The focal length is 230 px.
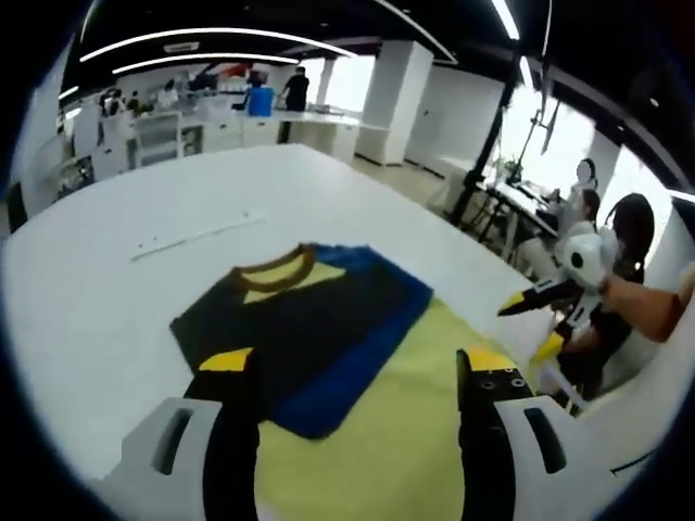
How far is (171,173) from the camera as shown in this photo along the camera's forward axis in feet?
1.71

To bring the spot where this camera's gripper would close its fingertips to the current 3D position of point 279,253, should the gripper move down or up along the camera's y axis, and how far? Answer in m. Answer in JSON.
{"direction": "up", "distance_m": 0.056}

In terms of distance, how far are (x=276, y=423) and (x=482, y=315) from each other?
0.35 metres

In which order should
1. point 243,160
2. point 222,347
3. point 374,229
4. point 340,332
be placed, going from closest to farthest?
point 222,347
point 340,332
point 374,229
point 243,160

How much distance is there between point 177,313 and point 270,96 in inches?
101.12

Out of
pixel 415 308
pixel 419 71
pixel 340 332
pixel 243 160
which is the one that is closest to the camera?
pixel 340 332

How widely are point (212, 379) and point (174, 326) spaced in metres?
0.21

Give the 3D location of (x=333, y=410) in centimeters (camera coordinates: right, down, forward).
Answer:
(-2.2, 14.9, 18.7)

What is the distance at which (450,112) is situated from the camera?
139.88 inches

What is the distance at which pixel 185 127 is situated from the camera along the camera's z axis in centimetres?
134.1

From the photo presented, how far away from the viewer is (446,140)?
384.5 centimetres

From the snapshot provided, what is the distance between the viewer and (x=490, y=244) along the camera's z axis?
1.93 metres

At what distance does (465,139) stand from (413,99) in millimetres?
1230

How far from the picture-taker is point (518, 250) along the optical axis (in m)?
1.55

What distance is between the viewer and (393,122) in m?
3.41

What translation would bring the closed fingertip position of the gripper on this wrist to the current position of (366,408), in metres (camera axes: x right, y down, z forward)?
(0.013, 0.104, 0.074)

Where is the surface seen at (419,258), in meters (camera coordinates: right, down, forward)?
(0.123, 0.004, 0.436)

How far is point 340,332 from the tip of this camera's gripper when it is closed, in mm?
146

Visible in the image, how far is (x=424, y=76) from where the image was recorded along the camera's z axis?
3.08m

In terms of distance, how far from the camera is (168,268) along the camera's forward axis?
0.27 meters

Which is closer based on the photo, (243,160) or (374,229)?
(374,229)

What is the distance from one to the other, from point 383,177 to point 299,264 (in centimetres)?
329.1

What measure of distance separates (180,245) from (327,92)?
5.88m

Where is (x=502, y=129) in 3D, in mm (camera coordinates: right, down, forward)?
(456, -397, 532)

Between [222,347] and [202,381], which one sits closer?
[202,381]

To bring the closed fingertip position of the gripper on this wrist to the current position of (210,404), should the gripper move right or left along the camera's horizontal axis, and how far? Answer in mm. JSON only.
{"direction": "left", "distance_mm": 48}
